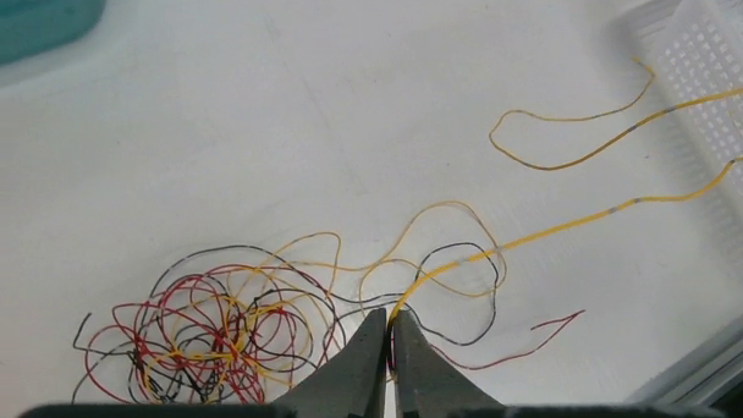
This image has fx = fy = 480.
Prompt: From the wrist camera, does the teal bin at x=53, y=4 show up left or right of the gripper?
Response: left

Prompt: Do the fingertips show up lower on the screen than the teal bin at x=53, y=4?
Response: yes

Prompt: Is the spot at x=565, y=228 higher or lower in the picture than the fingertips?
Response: higher

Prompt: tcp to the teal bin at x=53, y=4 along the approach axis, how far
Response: about 27.5 cm

